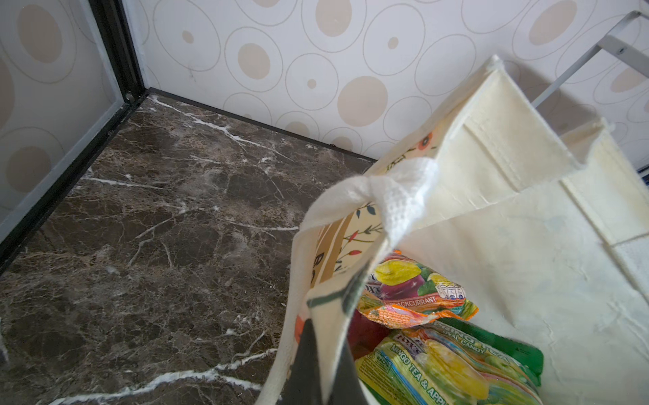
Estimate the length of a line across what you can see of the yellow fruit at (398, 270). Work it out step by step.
True size ≈ 4.3 cm
Opposite edges: (377, 279), (414, 264)
Size in pixels = √((414 - 377)² + (279 - 264)²) = 40 px
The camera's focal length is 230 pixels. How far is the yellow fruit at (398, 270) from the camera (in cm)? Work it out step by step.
Distance = focal length · true size / size in pixels = 230 · 4.3 / 40 = 24.7 cm
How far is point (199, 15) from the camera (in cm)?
36.6
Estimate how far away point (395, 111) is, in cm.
49.2
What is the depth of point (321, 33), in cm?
38.4
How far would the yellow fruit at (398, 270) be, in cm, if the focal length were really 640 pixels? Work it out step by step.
Distance = focal length · true size / size in pixels = 640 · 4.3 / 40 = 68.8 cm
